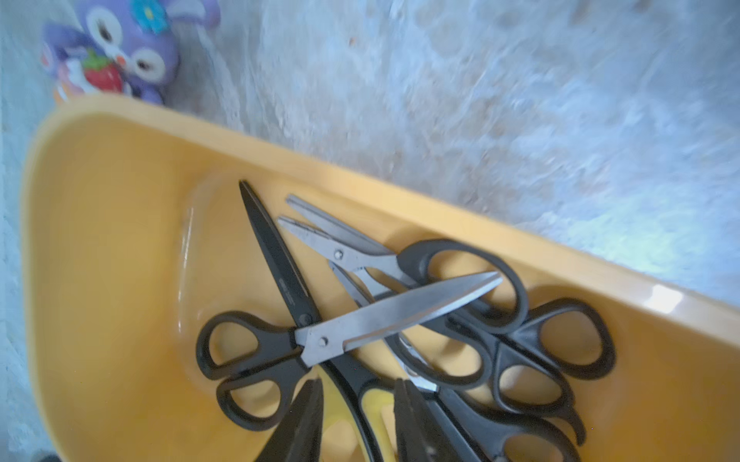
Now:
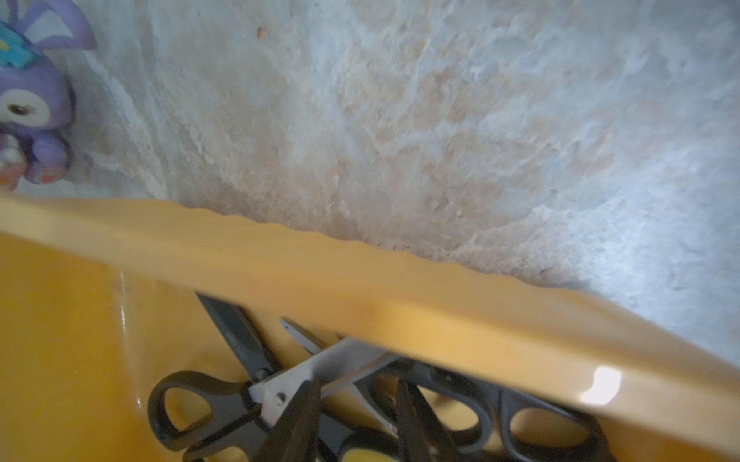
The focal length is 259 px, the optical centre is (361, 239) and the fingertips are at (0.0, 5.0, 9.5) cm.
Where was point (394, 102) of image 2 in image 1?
[448, 114]
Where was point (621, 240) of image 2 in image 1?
[605, 248]
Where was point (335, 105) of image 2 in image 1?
[401, 108]
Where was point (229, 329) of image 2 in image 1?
[281, 275]
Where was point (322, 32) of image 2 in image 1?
[402, 51]
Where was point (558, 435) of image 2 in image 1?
[537, 394]
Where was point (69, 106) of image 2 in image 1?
[175, 69]
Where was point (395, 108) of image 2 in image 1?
[449, 119]
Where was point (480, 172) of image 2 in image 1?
[506, 179]
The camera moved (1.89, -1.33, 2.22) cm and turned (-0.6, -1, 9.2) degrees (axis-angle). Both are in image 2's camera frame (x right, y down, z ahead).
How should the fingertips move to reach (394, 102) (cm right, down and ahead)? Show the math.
Same point in image 1: (448, 114)
Lens distortion: small
Corrected for the turn = (448, 114) rotated by (0.6, 1, -9.2) degrees = (432, 97)
Disparity in x = 432 - 394 = 38 px
Pixels from centre = 432 - 361 = 71 px
Depth = (focal length * move right - pixels from centre * move ahead) / disparity = (259 * 1.89 - 71 * 2.22) / 38 = (489.51 - 157.62) / 38 = 331.89 / 38 = 8.7 cm
Right of the camera ~ 1.1 cm
Down from the camera ~ -4.4 cm
From the fingertips = (right, down, depth) - fingertips = (1.1, -4.4, 8.7) - (0.0, 5.0, 9.5) = (1.1, -9.4, -0.8) cm
Would closing now pinch that exact spot? no
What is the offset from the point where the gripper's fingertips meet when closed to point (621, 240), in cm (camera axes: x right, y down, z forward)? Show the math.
Same point in image 1: (605, 248)
Lens distortion: small
Corrected for the turn = (605, 248) rotated by (0.6, 1, -9.2) degrees = (612, 205)
Disparity in y = 205 - 240 = -35 px
Pixels from centre = 205 - 239 = -34 px
Depth = (focal length * move down - pixels from centre * move ahead) / disparity = (259 * (-1.33) - (-34) * 2.22) / (-35) = (-344.47 - (-75.48)) / (-35) = -268.99 / (-35) = 7.7 cm
Right of the camera = (x - centre x) * depth / focal length = (621 - 361) * 7.7 / 259 = 7.7 cm
Down from the camera = (y - centre y) * depth / focal length = (240 - 239) * 7.7 / 259 = 0.0 cm
From the fingertips = (right, down, depth) - fingertips = (7.7, 0.0, 7.7) - (0.0, 5.0, 9.5) = (7.7, -5.0, -1.8) cm
Would closing now pinch that exact spot? no
